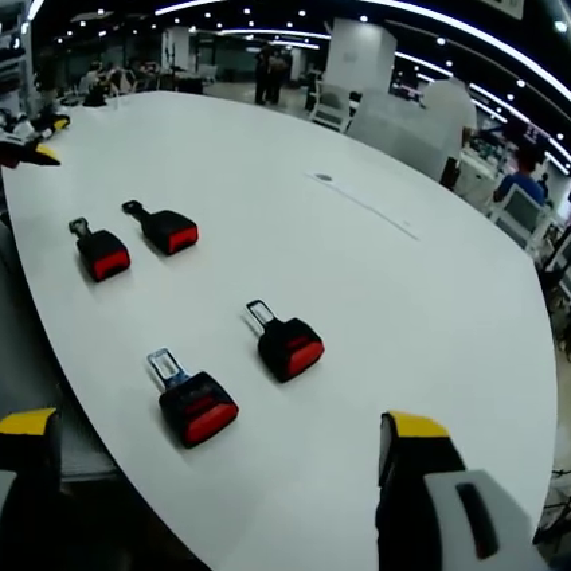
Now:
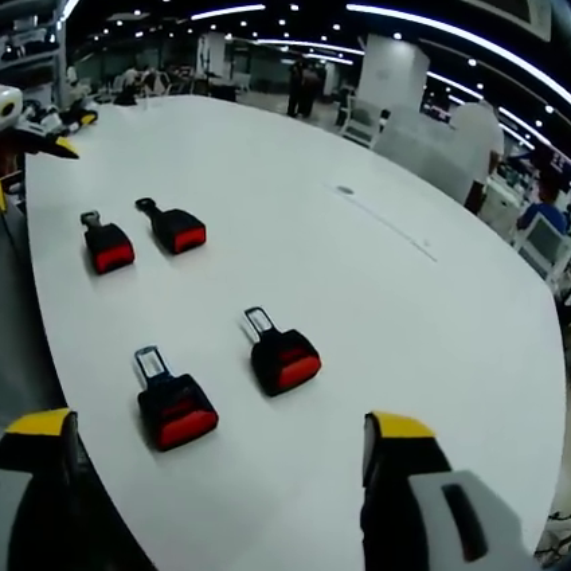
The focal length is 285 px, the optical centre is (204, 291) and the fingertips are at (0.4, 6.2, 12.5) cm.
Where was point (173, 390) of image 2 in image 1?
[192, 388]
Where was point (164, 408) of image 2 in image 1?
[186, 408]
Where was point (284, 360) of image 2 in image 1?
[290, 348]
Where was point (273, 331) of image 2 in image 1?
[276, 321]
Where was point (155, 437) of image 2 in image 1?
[181, 436]
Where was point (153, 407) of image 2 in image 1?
[176, 408]
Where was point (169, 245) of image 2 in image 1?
[163, 246]
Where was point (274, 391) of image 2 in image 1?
[284, 378]
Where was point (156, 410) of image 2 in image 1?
[179, 410]
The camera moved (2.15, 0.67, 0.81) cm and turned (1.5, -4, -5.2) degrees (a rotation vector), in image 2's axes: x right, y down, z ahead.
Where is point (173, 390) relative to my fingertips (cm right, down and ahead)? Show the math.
In image 1: (192, 388)
Lens distortion: small
Corrected for the turn = (192, 388) rotated by (-1.5, 4, 5.2) degrees = (203, 396)
Parallax in x = 203 - 173 = 30 px
Pixels from centre = 203 - 204 = -1 px
Depth = (focal length × move right - pixels from centre × move ahead) / parallax = (285 × 2.15 - (-1) × 0.81) / 30 = (612.75 - (-0.81)) / 30 = 613.56 / 30 = 20.5 cm
Right of the camera ≈ -2.3 cm
Down from the camera ≈ 7.4 cm
From the fingertips = (right, down, depth) - fingertips = (-2.3, 7.4, 20.5) - (0.4, 6.2, 12.5) = (-2.7, 1.2, 8.0) cm
If I closed now, would that point be between the fingertips? no
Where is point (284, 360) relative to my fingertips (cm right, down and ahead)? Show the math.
In image 1: (290, 348)
Lens distortion: small
Corrected for the turn = (290, 348) rotated by (-1.5, 4, 5.2) degrees = (307, 366)
Parallax in x = 307 - 284 = 23 px
Pixels from centre = 307 - 204 = 103 px
Depth = (focal length × move right - pixels from centre × move ahead) / parallax = (285 × 2.15 - 103 × 0.81) / 23 = (612.75 - 83.43) / 23 = 529.32 / 23 = 23.0 cm
Right of the camera ≈ 6.8 cm
Down from the camera ≈ 5.9 cm
From the fingertips = (right, down, depth) - fingertips = (6.8, 5.9, 23.0) - (0.4, 6.2, 12.5) = (6.4, -0.3, 10.5) cm
If I closed now, would that point be between the fingertips? no
